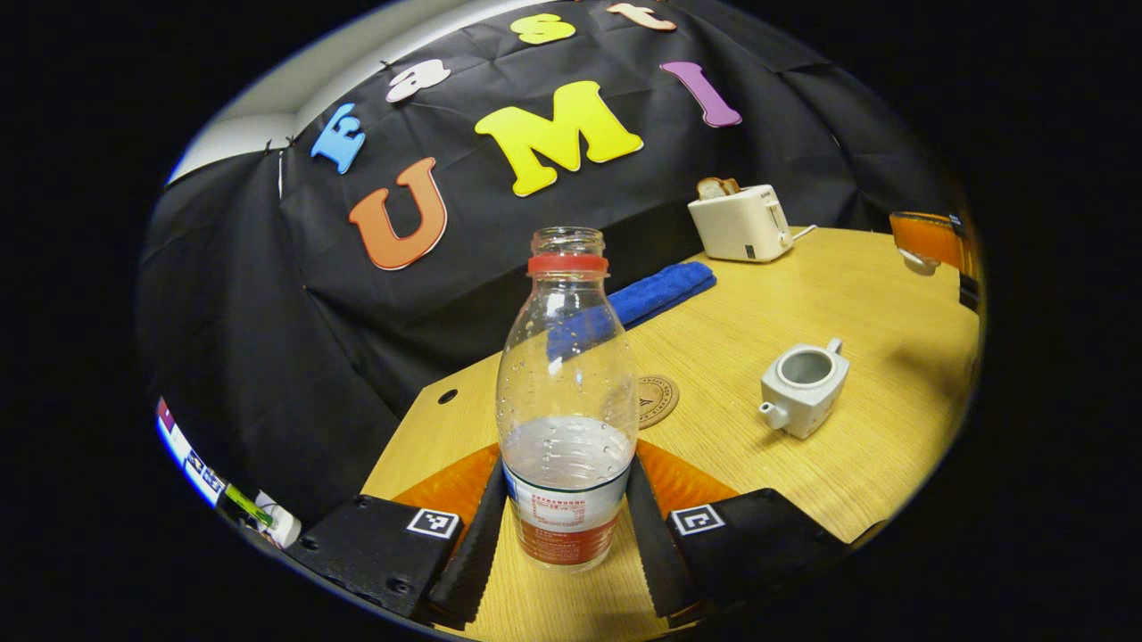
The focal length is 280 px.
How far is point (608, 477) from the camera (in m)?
0.095
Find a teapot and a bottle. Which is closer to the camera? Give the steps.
Teapot: at (803, 388), depth ≈ 13.0 cm
Bottle: at (566, 392), depth ≈ 9.4 cm
Depths: 9.4 < 13.0
Answer: bottle
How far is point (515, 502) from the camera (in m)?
0.104
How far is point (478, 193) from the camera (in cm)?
57.9
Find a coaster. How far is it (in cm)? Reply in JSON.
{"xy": [656, 401], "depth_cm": 27.6}
